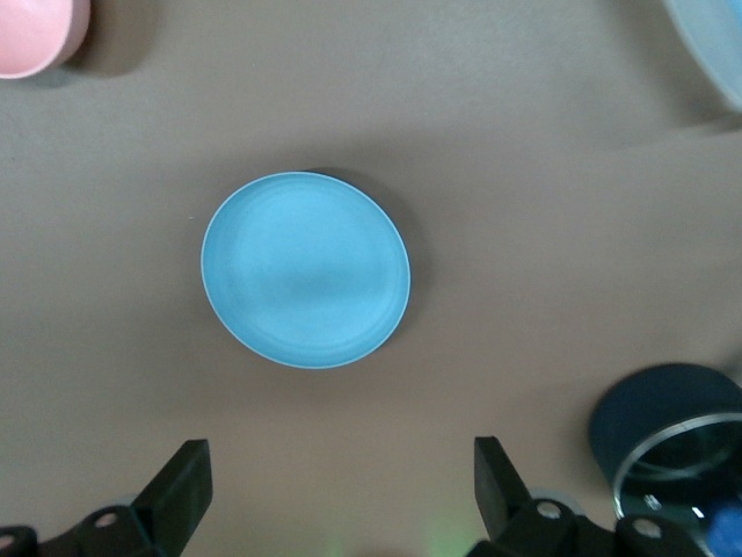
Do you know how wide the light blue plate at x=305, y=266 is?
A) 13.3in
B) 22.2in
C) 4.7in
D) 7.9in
D)

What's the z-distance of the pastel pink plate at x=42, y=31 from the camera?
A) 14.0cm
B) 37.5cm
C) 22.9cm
B)

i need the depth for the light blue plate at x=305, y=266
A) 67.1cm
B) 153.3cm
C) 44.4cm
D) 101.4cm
C)

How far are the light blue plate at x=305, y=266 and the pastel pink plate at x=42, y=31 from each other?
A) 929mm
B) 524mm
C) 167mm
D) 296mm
D)

